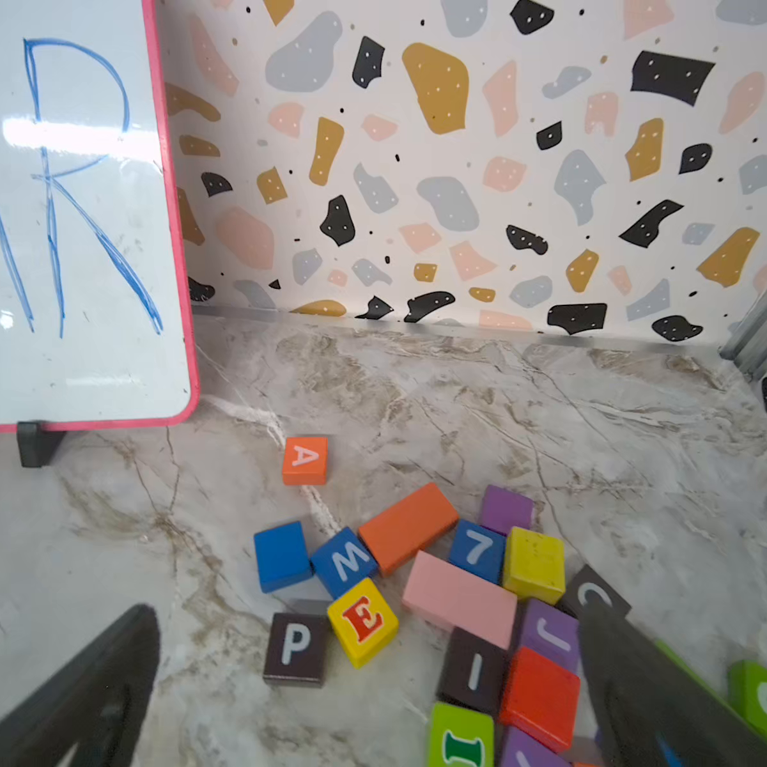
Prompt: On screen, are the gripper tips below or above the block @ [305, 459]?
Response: Below.

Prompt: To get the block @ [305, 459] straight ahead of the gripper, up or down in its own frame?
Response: Down.

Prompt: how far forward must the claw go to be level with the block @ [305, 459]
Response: 18.2 centimeters.

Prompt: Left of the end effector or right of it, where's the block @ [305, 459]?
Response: Left.

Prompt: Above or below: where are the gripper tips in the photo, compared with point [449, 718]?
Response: Above.

